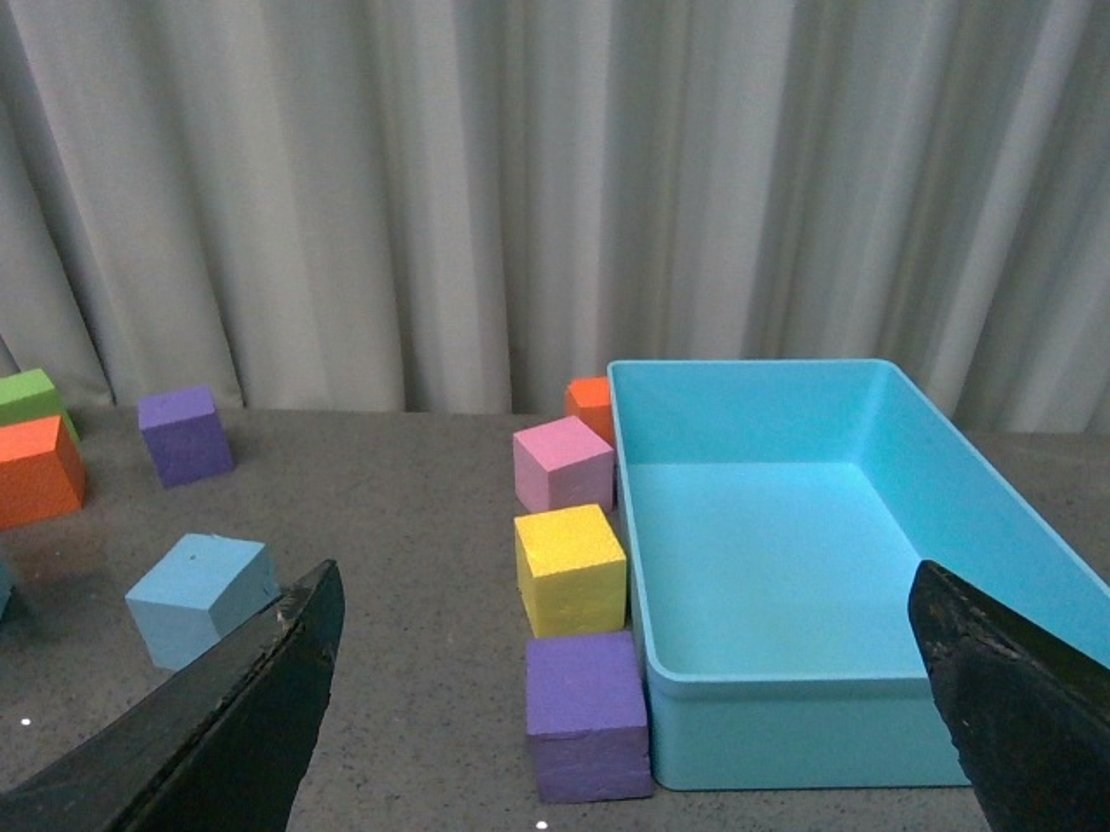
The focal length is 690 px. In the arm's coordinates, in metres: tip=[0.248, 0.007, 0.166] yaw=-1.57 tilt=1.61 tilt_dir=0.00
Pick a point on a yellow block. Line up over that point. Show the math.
Yellow block: at (573, 564)
Spot straight below the gripper: below the picture
Gap right in the picture ≈ -0.004 m
Gap up in the picture ≈ 0.256 m
Picture right, in the arm's axes = (cos(yaw), sin(yaw)) = (cos(-1.57), sin(-1.57)) = (0.001, -1.000)
Picture up, in the arm's axes = (-sin(yaw), cos(yaw)) = (1.000, 0.001)
Move = gap right × picture right + gap up × picture up = -0.004 × (0.001, -1.000) + 0.256 × (1.000, 0.001) = (0.256, 0.004) m
Goal = tip + move = (0.248, 0.007) + (0.256, 0.004) = (0.504, 0.011) m
Distance to move = √(0.256² + 0.004²) = 0.256 m
Lined up already (within 0.02 m)? 0.256 ≥ 0.02, so no
